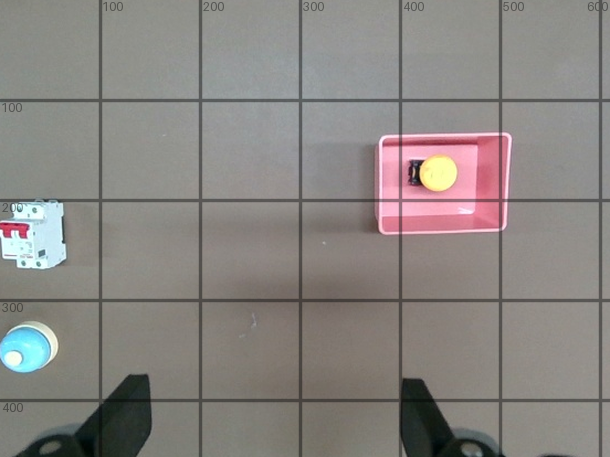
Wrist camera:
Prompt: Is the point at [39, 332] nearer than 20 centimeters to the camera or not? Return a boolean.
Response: False

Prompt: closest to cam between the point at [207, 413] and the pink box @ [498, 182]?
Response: The pink box @ [498, 182]

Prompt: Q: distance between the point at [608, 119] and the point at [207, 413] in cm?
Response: About 65.1 centimeters

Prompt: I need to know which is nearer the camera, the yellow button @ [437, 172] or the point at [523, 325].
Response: The yellow button @ [437, 172]

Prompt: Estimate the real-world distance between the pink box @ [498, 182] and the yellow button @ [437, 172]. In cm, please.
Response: About 8.4 centimeters

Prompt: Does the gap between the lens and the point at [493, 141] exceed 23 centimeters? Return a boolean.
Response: True

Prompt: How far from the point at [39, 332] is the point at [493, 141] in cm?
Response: About 60.7 centimeters

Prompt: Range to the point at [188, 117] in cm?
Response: About 51.9 centimeters

